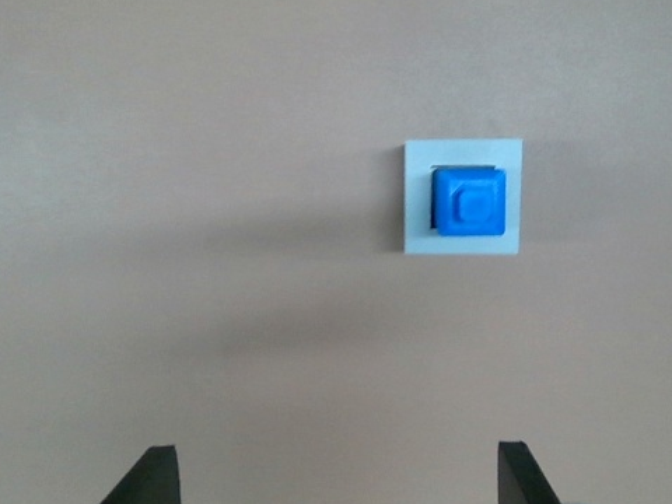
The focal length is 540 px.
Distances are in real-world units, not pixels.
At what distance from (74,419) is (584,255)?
0.55 metres

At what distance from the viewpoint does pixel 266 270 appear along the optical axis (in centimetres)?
53.6

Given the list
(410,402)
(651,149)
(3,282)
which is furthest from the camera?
(3,282)

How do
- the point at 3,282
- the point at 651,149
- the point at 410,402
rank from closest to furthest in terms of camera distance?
1. the point at 651,149
2. the point at 410,402
3. the point at 3,282

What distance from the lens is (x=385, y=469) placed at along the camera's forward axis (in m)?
0.55

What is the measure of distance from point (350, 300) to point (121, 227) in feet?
0.78

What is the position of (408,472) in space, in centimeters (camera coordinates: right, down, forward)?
(7.5, 22.8, 55.0)

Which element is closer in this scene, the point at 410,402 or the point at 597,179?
the point at 597,179

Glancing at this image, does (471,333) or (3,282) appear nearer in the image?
(471,333)

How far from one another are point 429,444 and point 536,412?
11.3 cm

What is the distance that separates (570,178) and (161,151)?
388mm

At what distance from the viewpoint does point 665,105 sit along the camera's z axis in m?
0.46

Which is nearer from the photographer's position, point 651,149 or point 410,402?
point 651,149

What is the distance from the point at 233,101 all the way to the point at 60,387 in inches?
13.72

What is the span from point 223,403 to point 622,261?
420mm

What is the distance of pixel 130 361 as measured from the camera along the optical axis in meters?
0.57

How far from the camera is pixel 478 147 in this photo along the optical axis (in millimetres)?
420

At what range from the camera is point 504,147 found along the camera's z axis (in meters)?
0.42

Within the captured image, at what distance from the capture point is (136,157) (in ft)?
1.75

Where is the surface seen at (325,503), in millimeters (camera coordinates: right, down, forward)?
(-11, 265, 568)

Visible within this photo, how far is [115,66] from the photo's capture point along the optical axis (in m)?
0.52

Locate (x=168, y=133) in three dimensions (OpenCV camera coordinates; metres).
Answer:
(-0.159, -0.113, 0.527)

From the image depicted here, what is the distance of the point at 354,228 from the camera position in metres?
0.52
